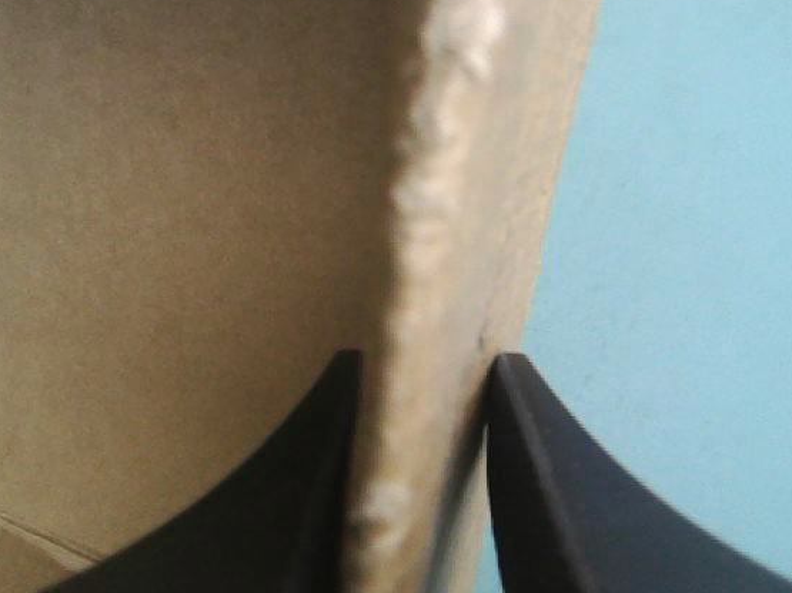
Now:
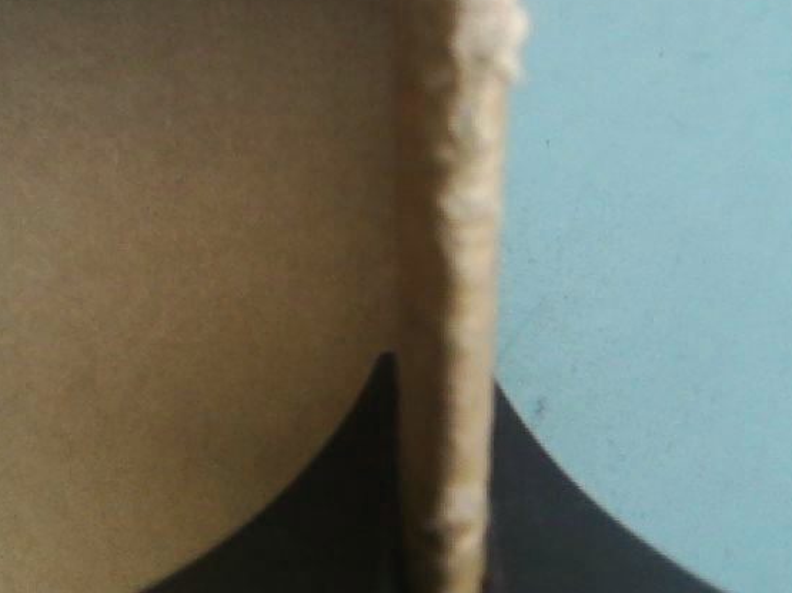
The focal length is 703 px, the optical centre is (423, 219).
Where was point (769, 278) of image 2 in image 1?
[687, 199]
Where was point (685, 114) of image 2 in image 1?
[599, 26]
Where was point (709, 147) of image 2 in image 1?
[625, 62]
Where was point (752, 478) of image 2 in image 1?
[671, 404]
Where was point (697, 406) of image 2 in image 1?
[615, 336]
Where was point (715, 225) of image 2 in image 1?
[632, 146]
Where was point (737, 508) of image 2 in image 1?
[656, 435]
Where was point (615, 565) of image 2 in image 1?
on the gripper
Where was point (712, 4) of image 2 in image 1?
out of view
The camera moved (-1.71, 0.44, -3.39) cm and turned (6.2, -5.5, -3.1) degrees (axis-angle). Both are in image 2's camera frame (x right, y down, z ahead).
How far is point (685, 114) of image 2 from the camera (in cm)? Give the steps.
Same point in image 1: (599, 26)
Lens distortion: small
Without the rotation = (599, 26) rotated by (-6.2, 5.5, 3.1) degrees = (676, 113)
Parallax in x = 676 − 685 = -9 px, too small to triangulate
Depth by eye ≈ 40.7 cm
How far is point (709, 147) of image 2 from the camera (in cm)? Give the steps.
Same point in image 1: (625, 62)
Lens distortion: small
Without the rotation = (625, 62) rotated by (-6.2, 5.5, 3.1) degrees = (702, 150)
Parallax in x = 702 − 709 = -7 px, too small to triangulate
Depth by eye ≈ 40.2 cm
